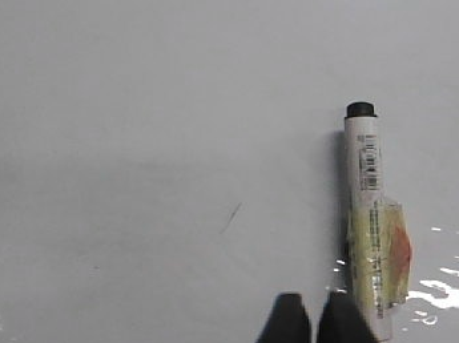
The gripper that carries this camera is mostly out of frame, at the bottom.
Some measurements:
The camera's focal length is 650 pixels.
<question>How far is the marker at (379, 246) from me, looking through this camera?</question>
<answer>~28.8 centimetres</answer>
<question>For alignment with the marker at (379, 246), what lateral step should the arm take?</question>
<answer>right by 3.2 centimetres</answer>
